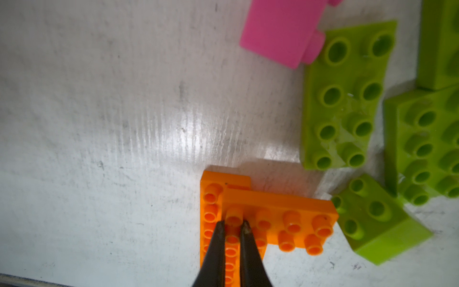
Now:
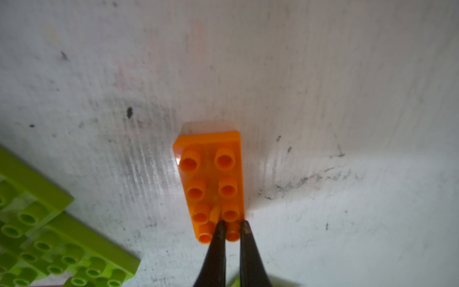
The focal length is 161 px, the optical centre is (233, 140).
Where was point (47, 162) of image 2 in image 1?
out of view
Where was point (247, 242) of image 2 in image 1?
on the gripper
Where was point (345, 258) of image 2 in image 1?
out of view
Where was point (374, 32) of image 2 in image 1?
out of view
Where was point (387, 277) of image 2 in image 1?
out of view
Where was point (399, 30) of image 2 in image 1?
out of view
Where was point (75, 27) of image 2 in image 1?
out of view
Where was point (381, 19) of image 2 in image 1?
out of view
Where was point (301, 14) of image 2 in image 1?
out of view
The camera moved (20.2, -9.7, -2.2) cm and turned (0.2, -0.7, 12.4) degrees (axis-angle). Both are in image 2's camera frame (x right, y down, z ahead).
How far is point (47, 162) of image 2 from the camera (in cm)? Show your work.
Match in image 1: out of view, so can't triangulate
Depth by eye ≈ 8.8 cm
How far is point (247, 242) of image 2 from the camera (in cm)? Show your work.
Match in image 1: it moves with the camera, so can't triangulate
Depth by eye ≈ 7.7 cm
